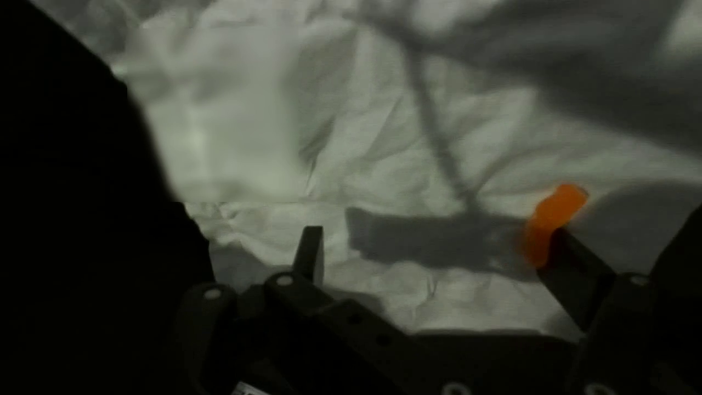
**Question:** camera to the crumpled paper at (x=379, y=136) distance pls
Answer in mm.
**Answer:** approximately 143 mm

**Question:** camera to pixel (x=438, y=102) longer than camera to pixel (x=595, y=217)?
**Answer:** no

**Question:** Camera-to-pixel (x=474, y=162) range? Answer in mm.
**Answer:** approximately 143 mm

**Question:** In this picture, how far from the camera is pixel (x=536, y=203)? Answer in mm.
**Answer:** approximately 150 mm

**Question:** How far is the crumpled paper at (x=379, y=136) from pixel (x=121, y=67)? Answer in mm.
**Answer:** approximately 95 mm

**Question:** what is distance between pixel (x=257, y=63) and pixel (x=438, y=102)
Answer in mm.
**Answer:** approximately 60 mm

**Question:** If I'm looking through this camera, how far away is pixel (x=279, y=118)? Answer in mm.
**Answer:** approximately 146 mm

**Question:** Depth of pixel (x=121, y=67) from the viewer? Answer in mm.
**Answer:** approximately 143 mm

